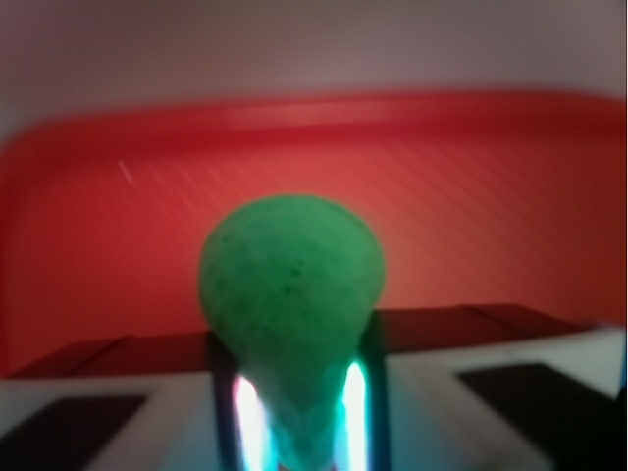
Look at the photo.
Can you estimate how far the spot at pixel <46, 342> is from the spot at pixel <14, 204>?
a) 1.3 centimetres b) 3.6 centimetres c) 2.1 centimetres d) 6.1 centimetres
d) 6.1 centimetres
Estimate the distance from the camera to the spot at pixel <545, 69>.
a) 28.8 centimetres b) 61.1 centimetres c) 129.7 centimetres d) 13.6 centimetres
d) 13.6 centimetres
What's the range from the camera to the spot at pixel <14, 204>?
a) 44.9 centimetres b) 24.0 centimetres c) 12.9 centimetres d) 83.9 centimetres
c) 12.9 centimetres
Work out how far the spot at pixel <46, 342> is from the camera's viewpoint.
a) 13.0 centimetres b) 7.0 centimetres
a) 13.0 centimetres
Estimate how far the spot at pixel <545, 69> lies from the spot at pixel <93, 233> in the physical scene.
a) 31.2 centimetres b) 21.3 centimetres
b) 21.3 centimetres
